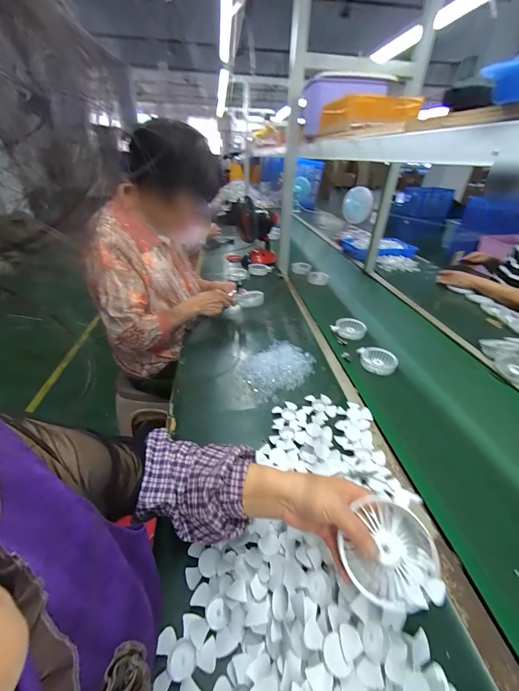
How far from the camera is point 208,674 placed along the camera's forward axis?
304 mm

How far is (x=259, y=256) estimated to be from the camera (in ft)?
4.869

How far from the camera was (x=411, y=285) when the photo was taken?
1.395 metres

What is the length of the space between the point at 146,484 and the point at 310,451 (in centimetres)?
29.8

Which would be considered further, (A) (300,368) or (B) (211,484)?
(A) (300,368)

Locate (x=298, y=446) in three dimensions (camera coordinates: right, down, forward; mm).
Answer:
(76, 195, 528)

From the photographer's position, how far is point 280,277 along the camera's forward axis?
1.317 meters

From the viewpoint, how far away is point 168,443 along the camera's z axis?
0.376 meters

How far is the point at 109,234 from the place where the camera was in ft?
2.258

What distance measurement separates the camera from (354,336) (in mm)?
882

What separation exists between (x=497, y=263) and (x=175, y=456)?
5.725ft

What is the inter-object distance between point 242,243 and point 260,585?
192.3cm

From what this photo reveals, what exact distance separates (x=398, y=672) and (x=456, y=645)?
109 mm

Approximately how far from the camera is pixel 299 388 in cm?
67.6

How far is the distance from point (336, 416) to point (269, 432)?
0.505 feet

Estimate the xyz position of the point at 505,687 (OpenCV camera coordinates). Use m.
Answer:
(0.269, 0.375, 0.300)

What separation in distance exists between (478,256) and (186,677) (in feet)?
5.888

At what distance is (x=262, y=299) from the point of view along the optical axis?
0.933m

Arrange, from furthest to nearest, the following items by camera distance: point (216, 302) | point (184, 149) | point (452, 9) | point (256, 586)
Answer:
point (452, 9) > point (216, 302) > point (184, 149) > point (256, 586)

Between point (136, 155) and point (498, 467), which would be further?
point (136, 155)

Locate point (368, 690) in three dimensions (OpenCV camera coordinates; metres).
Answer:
(0.108, 0.341, 0.270)

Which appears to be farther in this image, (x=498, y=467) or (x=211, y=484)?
(x=498, y=467)

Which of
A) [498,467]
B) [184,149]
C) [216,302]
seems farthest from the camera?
[216,302]
